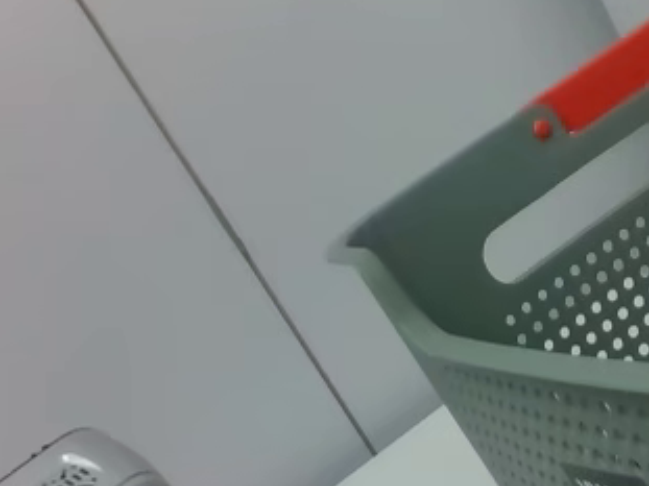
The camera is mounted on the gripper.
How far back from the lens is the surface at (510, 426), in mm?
437 millimeters
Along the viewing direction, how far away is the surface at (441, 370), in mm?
460 millimeters
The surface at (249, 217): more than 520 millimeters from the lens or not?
Yep
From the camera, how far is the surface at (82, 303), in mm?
855 millimeters
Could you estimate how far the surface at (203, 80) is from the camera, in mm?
881 millimeters
